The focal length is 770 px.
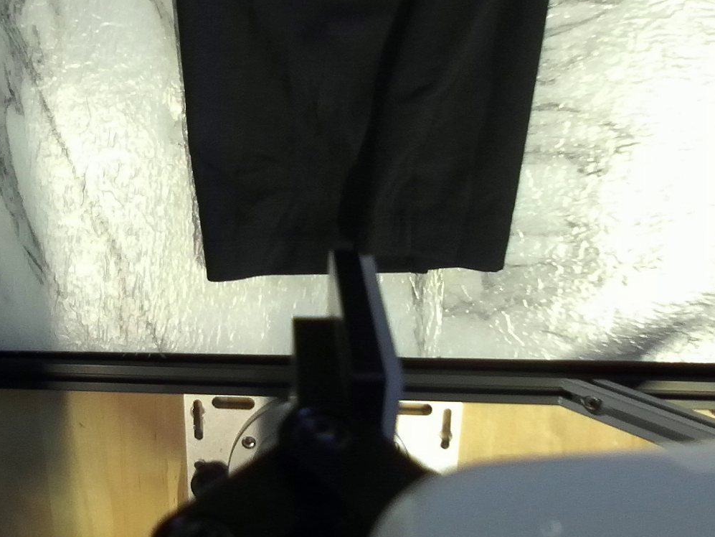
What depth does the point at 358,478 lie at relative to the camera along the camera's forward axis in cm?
10.0

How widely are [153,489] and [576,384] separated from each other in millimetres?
297

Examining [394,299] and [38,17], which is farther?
[394,299]

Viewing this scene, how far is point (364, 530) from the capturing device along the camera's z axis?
0.095 metres

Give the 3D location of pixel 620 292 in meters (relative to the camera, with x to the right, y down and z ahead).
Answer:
(0.159, 0.015, 0.503)

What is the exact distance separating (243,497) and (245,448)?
1.469ft

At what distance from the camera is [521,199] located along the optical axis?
0.483 metres

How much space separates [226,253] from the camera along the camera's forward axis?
477 millimetres

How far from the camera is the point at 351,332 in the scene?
0.403 feet

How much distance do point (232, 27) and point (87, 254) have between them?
0.168m

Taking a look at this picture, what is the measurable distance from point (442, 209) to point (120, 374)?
23.1 centimetres

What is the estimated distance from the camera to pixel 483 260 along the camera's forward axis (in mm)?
489

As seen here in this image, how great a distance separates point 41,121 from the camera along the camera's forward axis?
0.459 meters

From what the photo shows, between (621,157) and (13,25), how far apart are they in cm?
36.0

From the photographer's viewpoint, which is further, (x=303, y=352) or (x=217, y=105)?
(x=217, y=105)

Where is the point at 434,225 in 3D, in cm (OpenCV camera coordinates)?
(4.5, -2.5, 47.9)

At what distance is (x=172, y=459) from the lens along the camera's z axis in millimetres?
542

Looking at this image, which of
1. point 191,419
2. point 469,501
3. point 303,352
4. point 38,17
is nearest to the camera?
point 469,501

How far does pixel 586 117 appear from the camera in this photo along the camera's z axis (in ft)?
1.542

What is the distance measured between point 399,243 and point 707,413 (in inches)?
8.72

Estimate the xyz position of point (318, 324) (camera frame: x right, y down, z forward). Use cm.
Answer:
(-0.7, 1.0, 13.9)

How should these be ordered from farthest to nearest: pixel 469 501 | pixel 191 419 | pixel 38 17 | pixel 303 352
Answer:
pixel 191 419 → pixel 38 17 → pixel 303 352 → pixel 469 501

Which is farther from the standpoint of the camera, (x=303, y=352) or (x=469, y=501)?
(x=303, y=352)
